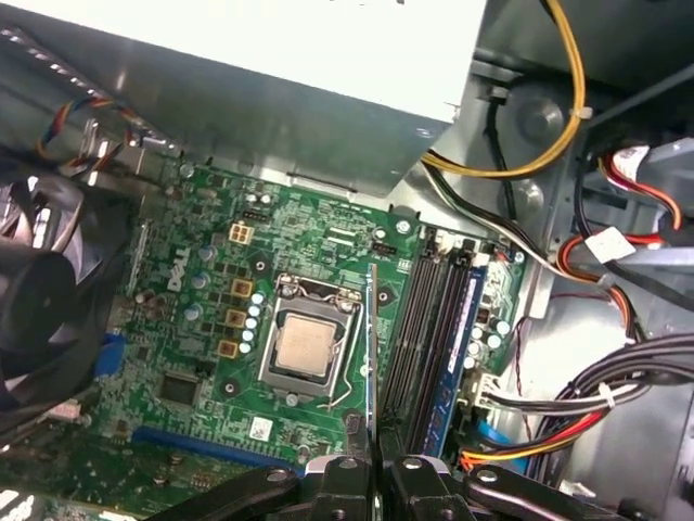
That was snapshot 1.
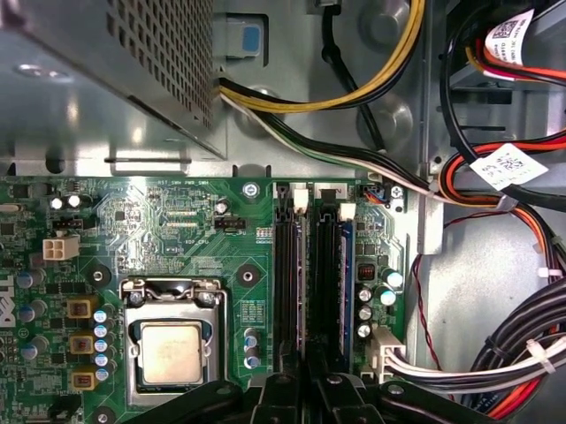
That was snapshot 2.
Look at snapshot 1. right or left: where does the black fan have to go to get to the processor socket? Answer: Right.
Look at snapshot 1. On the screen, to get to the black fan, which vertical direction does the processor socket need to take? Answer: Up.
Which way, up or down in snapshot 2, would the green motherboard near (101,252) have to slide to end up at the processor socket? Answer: Down.
